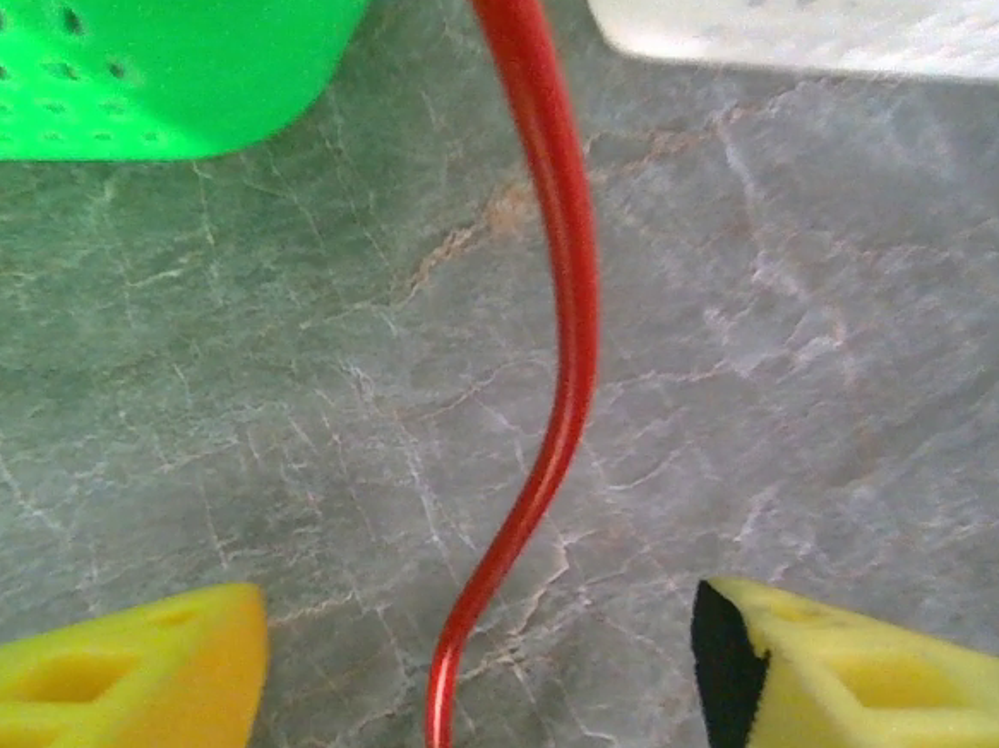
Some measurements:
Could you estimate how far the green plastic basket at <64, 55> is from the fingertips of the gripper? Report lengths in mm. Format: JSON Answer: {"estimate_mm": 88}
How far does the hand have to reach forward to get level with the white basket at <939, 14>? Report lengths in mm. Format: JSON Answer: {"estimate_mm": 91}
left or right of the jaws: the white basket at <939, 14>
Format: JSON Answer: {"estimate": "right"}
